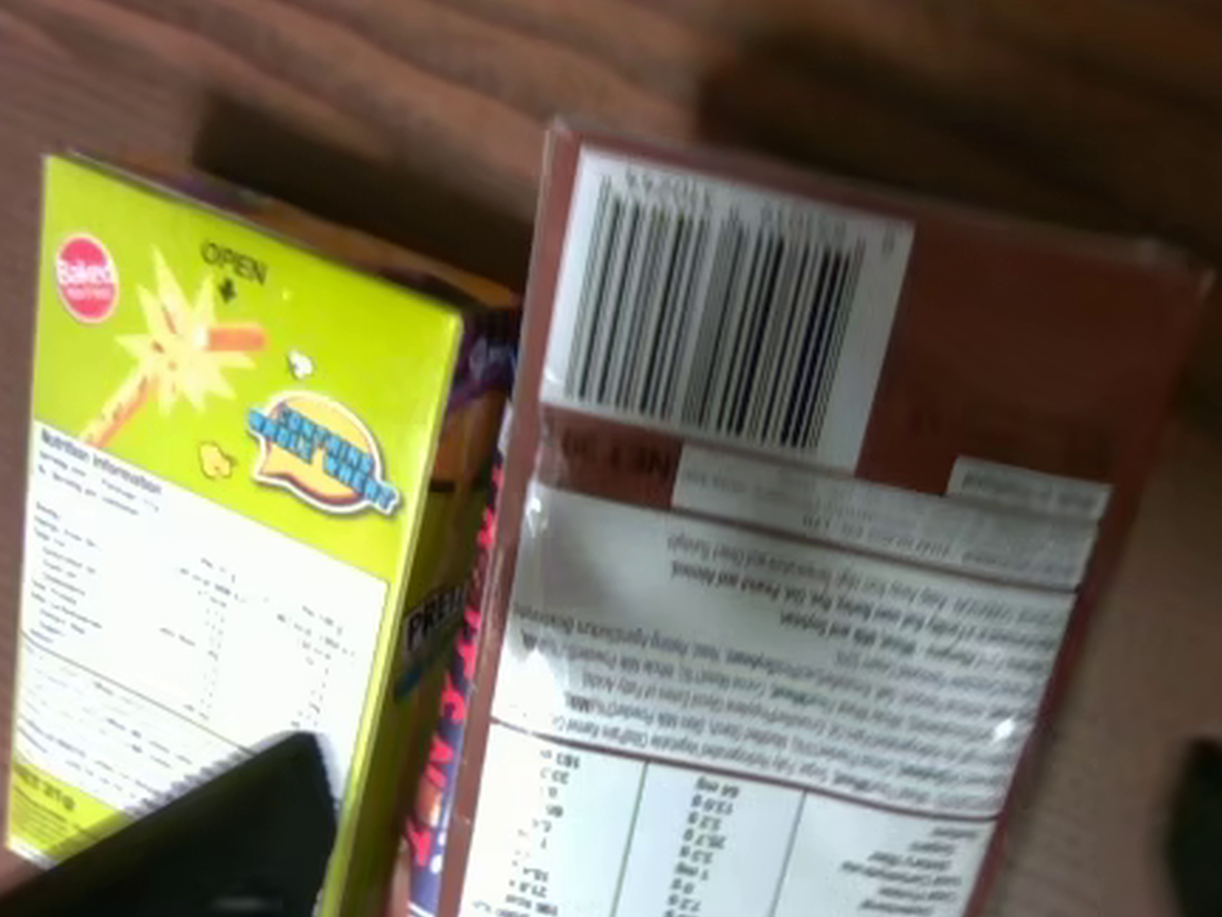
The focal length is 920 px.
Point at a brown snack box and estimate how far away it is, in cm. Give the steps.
Position in the image: (844, 383)
Opposite edges: (496, 543), (1082, 638)
Size in pixels = √((1082 − 496)² + (638 − 543)²) = 594 px
Actual size ≈ 7.1 cm
Distance = focal length × actual size / size in pixels = 920 × 7.1 / 594 = 11.0 cm
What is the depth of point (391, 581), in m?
0.146
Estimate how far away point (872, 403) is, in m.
0.102
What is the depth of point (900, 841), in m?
0.117
